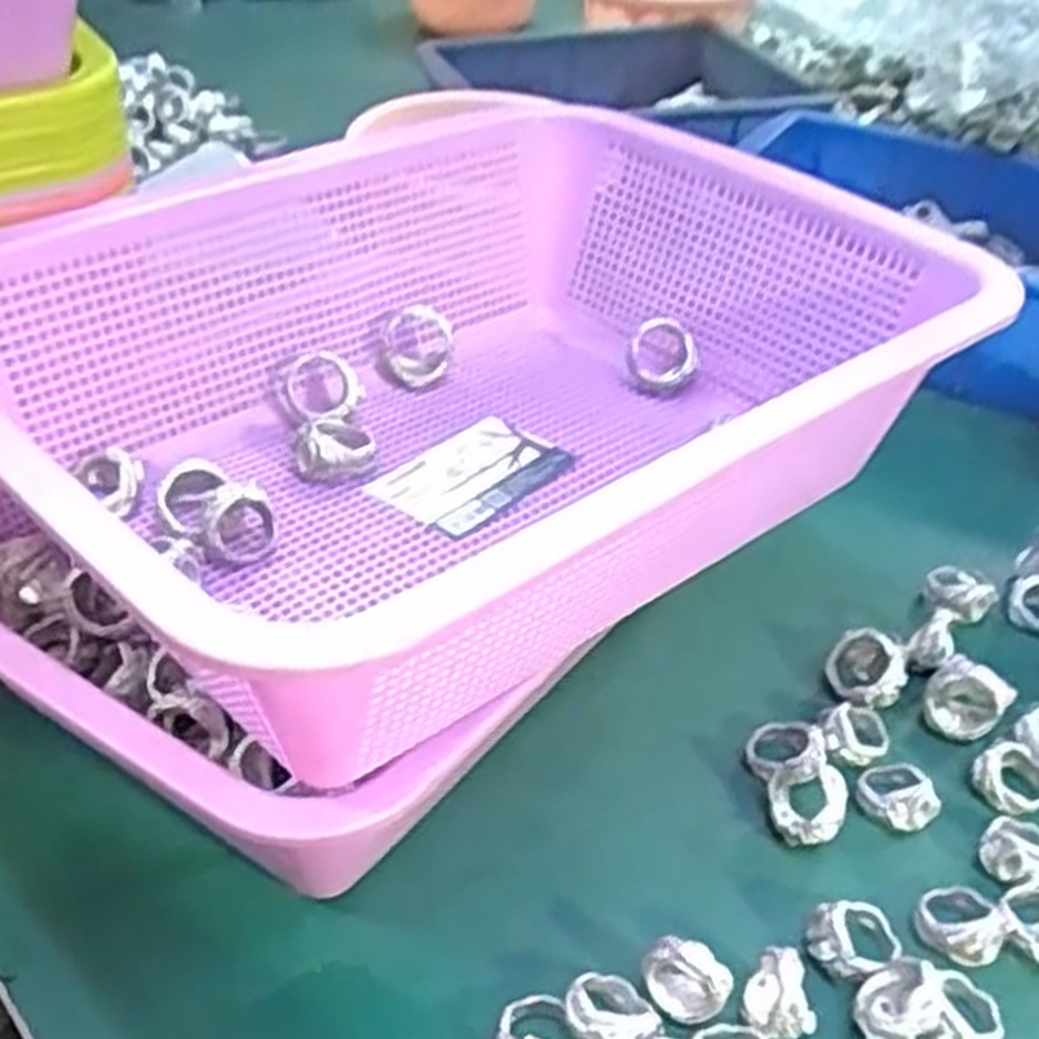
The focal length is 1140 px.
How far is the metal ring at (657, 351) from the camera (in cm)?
43.5
